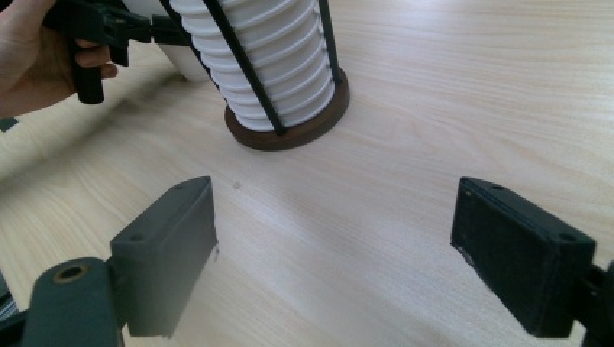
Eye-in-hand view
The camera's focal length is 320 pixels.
Which is at less depth: the point at 230,300 or the point at 173,32?
The point at 230,300 is closer.
Which is at less depth: the point at 225,132 or the point at 144,284?
The point at 144,284 is closer.
Which is at less depth: the point at 48,200 or the point at 299,107?
The point at 299,107 is closer.
Checking: how far is the point at 374,94 from my camera right now? A rough figure will do.
Estimated at 251 mm.
Tell me how far it is between the point at 299,107 and the point at 230,300. A rough figure will do.
It's about 132 mm.
Find the distance between the point at 374,94 and the point at 144,284. A rough figure will do.
I'd say 222 mm.
how far away is the point at 225,132 from the point at 173,32
A rough figure will do.
roughly 105 mm
